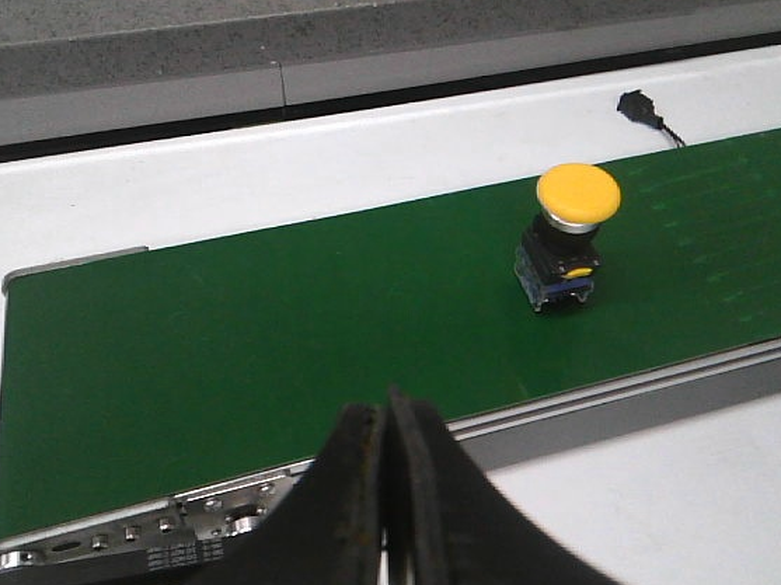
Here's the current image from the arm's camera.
Suppose someone pokes the yellow button at <579, 194> so it slides right in the picture; does it go toward the centre or away from the centre of the frame?
A: toward the centre
B: away from the centre
Answer:
B
With col = 1 - int(2 * x / width), which index would the yellow button at <579, 194> get, column 1 or column 0?
A: column 1
B: column 0
Answer:
B
